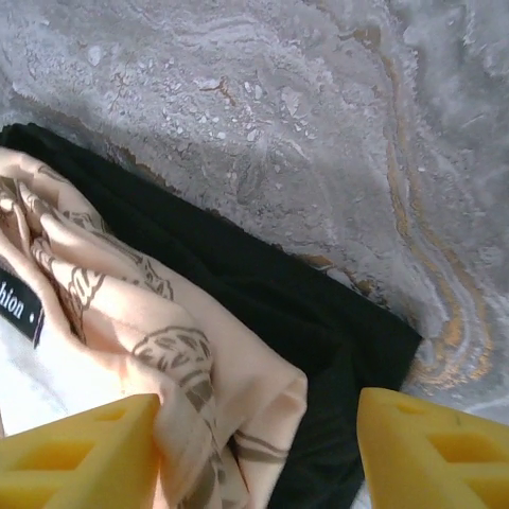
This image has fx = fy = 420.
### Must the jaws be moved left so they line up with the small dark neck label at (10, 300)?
Yes.

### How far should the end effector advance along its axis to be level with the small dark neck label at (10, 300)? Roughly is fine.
Around 0.06m.

